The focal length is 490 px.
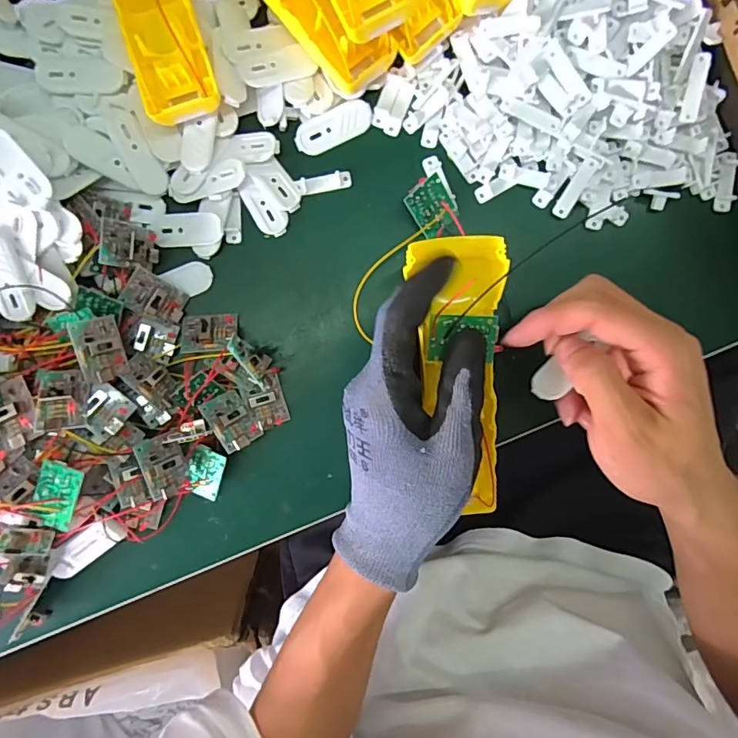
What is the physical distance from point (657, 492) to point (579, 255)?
0.15m

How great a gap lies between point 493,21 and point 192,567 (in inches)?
15.26

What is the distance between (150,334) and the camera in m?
0.31

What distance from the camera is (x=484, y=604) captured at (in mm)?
378

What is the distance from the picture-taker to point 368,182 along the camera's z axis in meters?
0.31

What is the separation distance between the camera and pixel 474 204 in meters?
0.31

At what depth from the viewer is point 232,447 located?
0.30m

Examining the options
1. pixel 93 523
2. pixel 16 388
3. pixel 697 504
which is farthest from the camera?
pixel 93 523

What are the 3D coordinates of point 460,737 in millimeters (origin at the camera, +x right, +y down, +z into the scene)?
(59, 239, 315)

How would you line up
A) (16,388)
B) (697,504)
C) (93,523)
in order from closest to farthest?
(697,504), (16,388), (93,523)

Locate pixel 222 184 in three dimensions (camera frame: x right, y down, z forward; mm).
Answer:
(-89, -112, 296)

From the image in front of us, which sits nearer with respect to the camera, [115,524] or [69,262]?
[69,262]

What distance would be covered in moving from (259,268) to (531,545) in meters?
0.33

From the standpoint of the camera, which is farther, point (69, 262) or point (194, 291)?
point (194, 291)

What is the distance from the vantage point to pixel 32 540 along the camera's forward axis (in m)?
0.27

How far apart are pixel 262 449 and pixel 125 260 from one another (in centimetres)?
14.3

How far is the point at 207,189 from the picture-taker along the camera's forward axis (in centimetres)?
29.5

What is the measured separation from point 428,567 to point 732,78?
0.39 meters

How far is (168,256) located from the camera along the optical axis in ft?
1.01

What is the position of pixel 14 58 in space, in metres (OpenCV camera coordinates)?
(-0.205, -0.179, 0.281)

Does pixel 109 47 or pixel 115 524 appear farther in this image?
pixel 115 524

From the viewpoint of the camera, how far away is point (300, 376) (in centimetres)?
32.0

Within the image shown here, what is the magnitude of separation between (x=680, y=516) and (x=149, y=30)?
38.8cm
